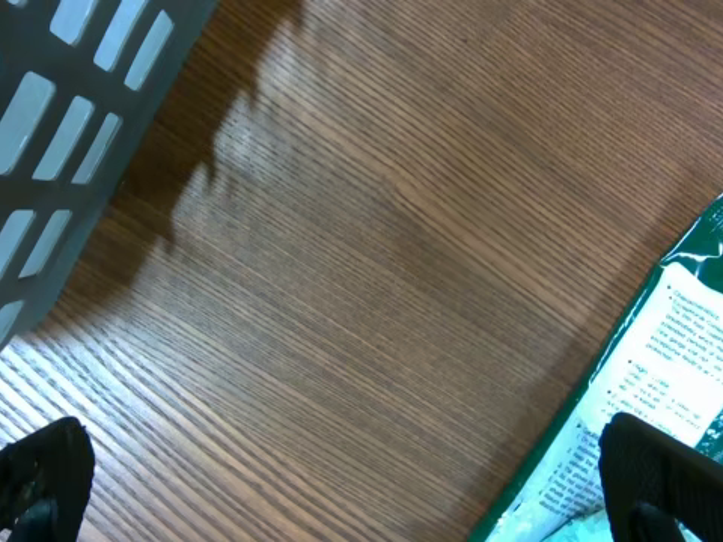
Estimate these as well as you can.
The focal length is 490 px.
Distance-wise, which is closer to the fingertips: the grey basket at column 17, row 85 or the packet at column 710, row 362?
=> grey basket
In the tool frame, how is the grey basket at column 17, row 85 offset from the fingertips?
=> left 3.3 inches, up 2.4 inches and forward 2.4 inches
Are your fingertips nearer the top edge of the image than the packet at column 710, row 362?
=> no
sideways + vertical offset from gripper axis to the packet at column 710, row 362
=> right 5.8 inches and down 1.8 inches
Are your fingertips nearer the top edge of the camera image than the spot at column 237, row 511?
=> yes
